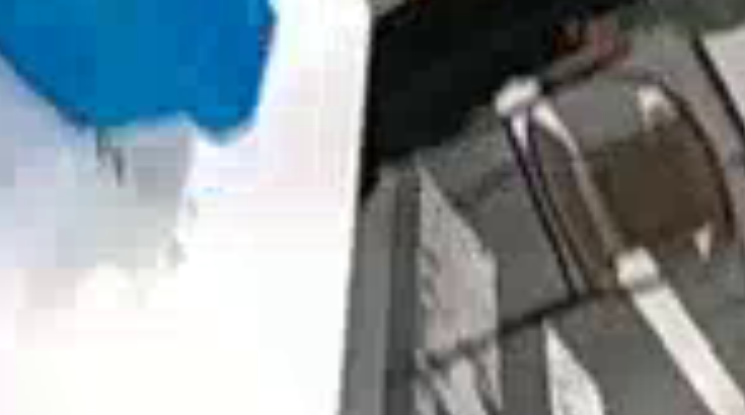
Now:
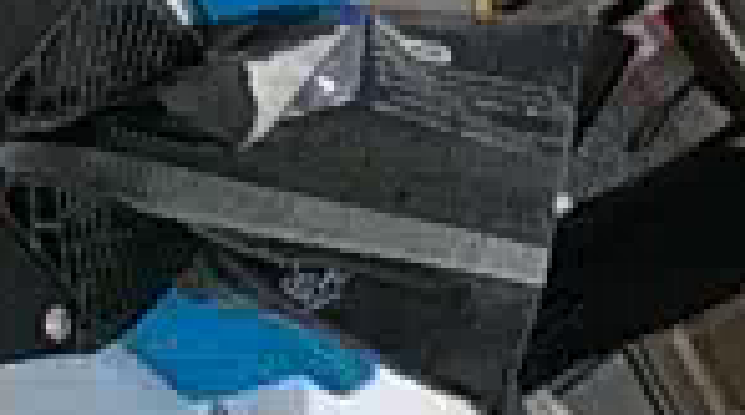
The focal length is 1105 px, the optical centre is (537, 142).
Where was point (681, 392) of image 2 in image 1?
[571, 212]
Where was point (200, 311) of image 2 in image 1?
[91, 47]
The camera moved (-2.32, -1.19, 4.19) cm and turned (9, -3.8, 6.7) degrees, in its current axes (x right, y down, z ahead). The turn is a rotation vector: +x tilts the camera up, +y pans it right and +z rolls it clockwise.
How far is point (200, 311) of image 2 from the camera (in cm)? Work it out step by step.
In image 1: (91, 47)
Lens distortion: small
With the camera's turn undone = (91, 47) rotated by (-9, 3.8, -6.7) degrees = (175, 268)
Shift in y = 268 - 311 = -43 px
Pixels from centre = 268 - 142 = 126 px
Depth = (focal length * move down - pixels from centre * move ahead) / shift = (1105 * (-1.19) - 126 * 4.19) / (-43) = (-1314.95 - 527.94) / (-43) = -1842.89 / (-43) = 42.9 cm
